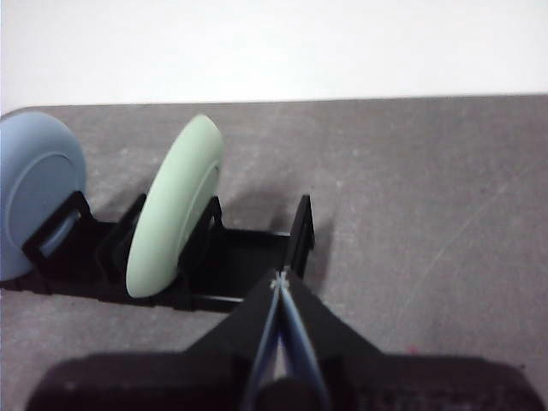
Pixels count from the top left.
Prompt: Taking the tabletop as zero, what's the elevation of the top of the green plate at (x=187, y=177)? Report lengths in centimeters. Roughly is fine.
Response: 19

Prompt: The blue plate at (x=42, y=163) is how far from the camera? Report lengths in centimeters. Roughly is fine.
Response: 43

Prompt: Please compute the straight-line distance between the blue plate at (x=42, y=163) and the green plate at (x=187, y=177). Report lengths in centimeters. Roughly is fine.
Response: 21

